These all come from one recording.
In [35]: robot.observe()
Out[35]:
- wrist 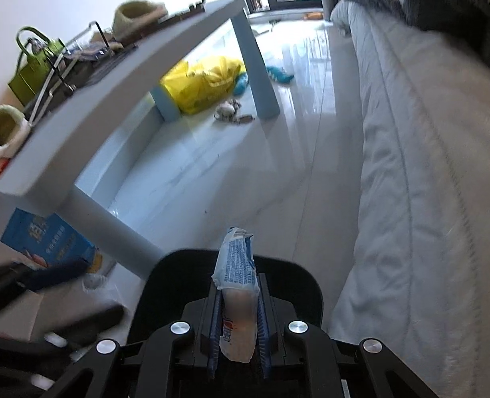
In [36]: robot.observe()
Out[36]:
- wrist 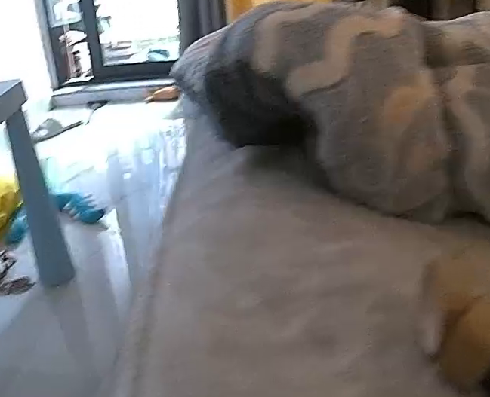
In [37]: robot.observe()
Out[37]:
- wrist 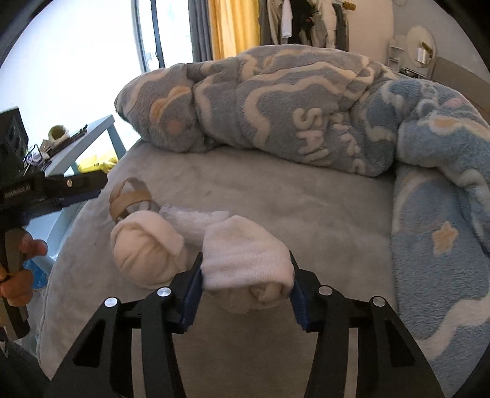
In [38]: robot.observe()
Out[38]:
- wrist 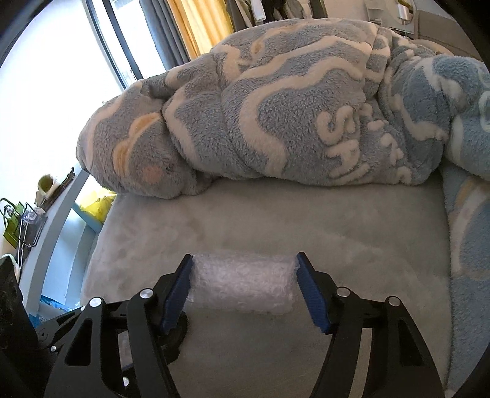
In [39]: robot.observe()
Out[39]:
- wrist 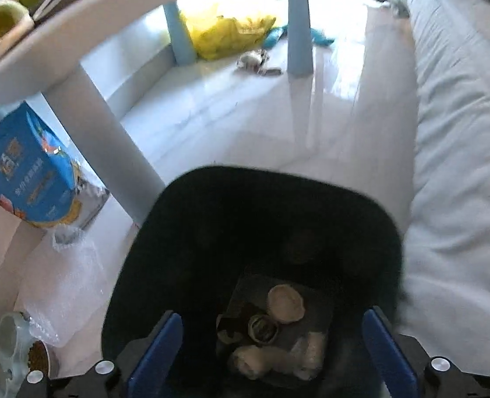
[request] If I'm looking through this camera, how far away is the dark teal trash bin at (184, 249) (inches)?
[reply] 11.4
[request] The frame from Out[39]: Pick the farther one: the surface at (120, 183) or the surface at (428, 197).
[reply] surface at (120, 183)
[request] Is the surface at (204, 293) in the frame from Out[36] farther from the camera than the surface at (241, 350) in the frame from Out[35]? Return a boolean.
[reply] True
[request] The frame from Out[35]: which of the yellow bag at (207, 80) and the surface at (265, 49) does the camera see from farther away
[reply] surface at (265, 49)
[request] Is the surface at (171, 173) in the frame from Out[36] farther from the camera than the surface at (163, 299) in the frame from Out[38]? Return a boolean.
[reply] True
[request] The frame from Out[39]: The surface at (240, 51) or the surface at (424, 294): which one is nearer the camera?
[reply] surface at (424, 294)
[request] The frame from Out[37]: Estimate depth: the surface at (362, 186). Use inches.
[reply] 9.3
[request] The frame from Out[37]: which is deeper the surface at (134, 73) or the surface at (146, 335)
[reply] surface at (134, 73)
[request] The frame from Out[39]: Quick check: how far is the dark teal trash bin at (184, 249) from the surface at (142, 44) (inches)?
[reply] 34.1
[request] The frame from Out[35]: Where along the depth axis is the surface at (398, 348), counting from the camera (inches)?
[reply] 3.9
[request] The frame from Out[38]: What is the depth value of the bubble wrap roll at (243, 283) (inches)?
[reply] 4.5
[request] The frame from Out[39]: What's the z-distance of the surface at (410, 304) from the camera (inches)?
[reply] 6.2
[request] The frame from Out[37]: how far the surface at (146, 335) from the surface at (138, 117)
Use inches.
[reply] 11.6
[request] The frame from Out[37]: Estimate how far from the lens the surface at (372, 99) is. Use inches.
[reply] 8.1
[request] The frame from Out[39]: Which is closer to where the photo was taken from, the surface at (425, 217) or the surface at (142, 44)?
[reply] surface at (425, 217)
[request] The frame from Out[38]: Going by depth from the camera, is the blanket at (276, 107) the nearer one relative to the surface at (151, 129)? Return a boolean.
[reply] True
